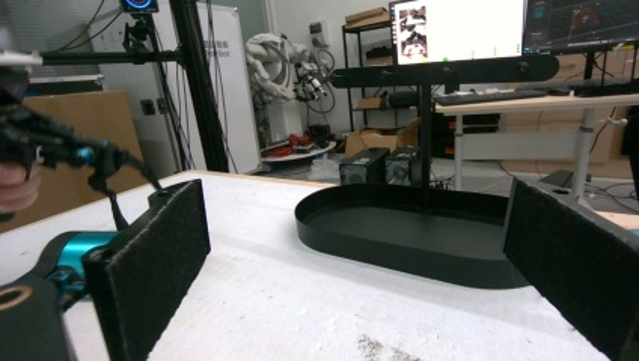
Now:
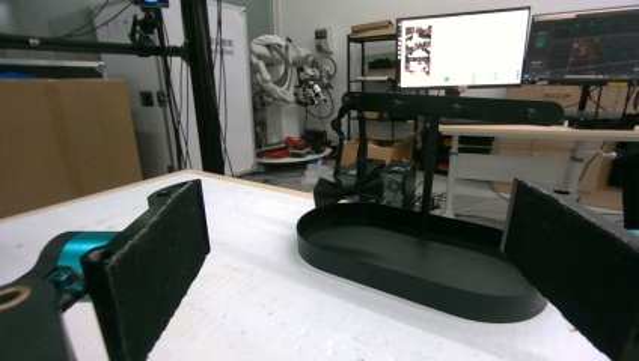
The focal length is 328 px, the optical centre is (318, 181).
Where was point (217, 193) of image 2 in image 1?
[218, 189]
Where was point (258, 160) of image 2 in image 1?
[263, 159]
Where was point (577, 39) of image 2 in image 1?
[578, 5]
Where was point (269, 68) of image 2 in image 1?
[266, 66]
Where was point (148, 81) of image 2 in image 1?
[148, 90]
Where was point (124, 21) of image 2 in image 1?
[119, 32]
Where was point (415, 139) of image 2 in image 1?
[419, 125]
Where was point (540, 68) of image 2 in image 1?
[541, 39]
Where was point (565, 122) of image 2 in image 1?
[571, 92]
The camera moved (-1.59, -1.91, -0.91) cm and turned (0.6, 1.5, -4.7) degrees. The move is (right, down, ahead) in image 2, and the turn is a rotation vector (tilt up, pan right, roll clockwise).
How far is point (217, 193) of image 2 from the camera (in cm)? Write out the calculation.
In image 1: (218, 189)
Lens distortion: small
With the camera's turn undone = (218, 189) rotated by (-0.6, -1.5, 4.7) degrees = (208, 184)
Parallax in x = 208 − 217 = -9 px, too small to triangulate
Depth by eye ≈ 65.0 cm
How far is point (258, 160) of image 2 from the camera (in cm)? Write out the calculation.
In image 1: (263, 159)
Lens distortion: small
With the camera's turn undone = (263, 159) rotated by (-0.6, -1.5, 4.7) degrees = (256, 158)
Parallax in x = 256 − 258 = -2 px, too small to triangulate
Depth by eye ≈ 295.8 cm
